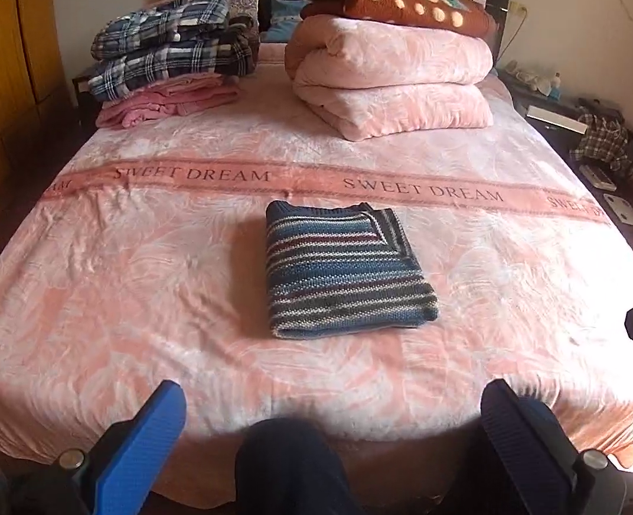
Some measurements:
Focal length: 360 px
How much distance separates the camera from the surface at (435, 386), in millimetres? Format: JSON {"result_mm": 483}
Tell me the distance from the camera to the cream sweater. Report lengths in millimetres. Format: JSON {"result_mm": null}
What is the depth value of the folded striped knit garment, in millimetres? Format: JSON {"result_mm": 562}
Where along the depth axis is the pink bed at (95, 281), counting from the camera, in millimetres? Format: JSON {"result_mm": 589}
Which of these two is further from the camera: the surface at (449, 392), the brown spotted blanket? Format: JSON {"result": "brown spotted blanket"}
